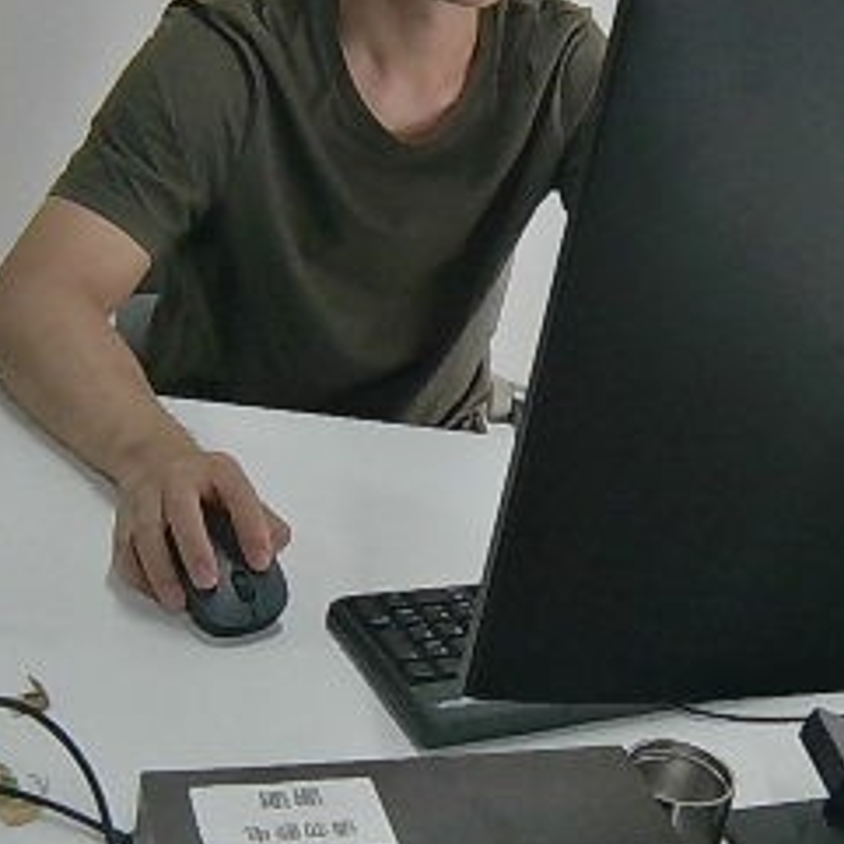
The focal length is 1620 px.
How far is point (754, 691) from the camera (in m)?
0.71
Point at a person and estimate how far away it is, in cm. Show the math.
Position in the image: (337, 169)
Endpoints: (156, 24), (520, 234)
Size in the image = sqrt((520 - 156)^2 + (234 - 24)^2) = 420 px
Physical size: about 35.1 cm
Distance from the camera = focal length * physical size / size in the image = 1620 * 35.1 / 420 = 135.4 cm
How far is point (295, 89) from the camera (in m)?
1.31
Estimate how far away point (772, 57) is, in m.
0.56
